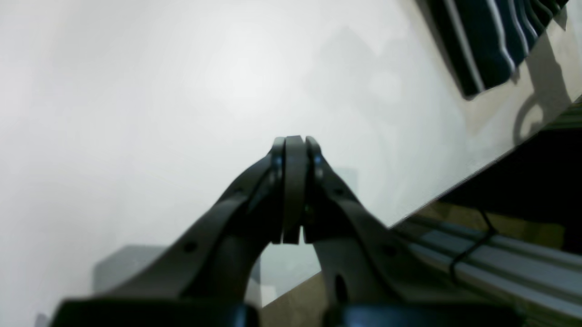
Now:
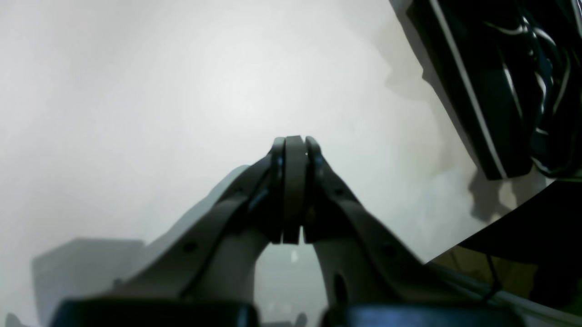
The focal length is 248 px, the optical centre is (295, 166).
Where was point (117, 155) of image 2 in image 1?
[84, 140]
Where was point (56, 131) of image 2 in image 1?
[27, 125]
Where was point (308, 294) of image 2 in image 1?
[285, 255]
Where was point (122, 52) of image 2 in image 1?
[75, 46]
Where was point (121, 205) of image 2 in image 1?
[94, 185]
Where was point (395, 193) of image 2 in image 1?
[365, 153]
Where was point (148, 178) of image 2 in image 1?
[115, 159]
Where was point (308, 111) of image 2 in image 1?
[263, 81]
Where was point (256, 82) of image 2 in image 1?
[206, 59]
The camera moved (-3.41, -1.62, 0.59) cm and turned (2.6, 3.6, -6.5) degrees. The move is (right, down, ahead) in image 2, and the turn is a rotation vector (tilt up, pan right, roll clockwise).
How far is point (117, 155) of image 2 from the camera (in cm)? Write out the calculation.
Match in image 1: (84, 140)
Lens distortion: small
Without the rotation = (84, 140) rotated by (-2.6, -3.6, 6.5) degrees = (61, 124)
Shift in x = 61 - 117 = -56 px
Pixels from centre = 61 - 295 = -234 px
Depth = (focal length * move right - pixels from centre * move ahead) / shift = (248 * (-3.41) - (-234) * 0.59) / (-56) = (-845.68 - (-138.06)) / (-56) = -707.62 / (-56) = 12.6 cm
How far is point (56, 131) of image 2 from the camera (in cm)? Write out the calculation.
Match in image 1: (27, 125)
Lens distortion: too large to triangulate
Depth by eye ~ 11.3 cm
